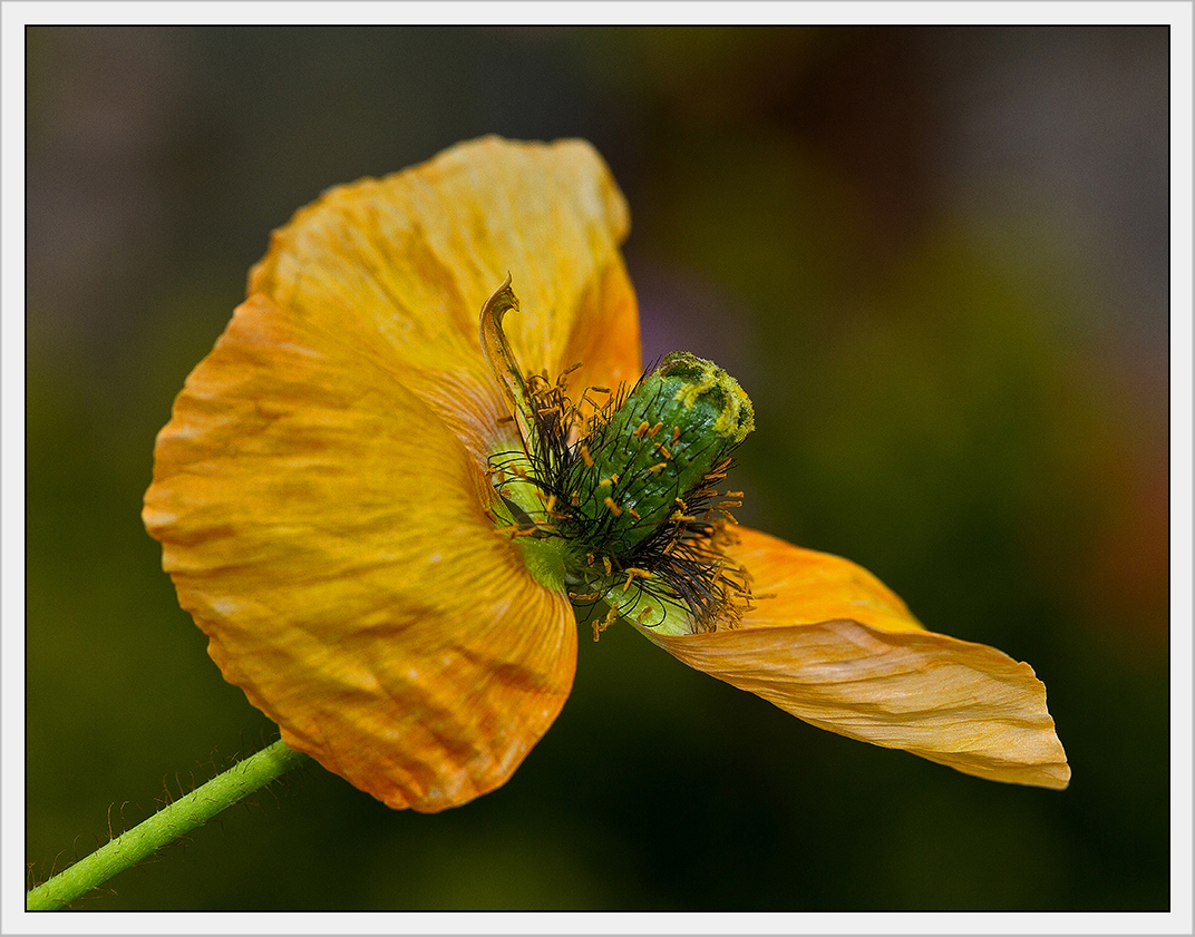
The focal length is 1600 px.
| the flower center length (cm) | 2.9 |
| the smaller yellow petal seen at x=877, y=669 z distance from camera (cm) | 10.0 |
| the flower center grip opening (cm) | 1.9 |
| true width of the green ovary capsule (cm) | 0.8 |
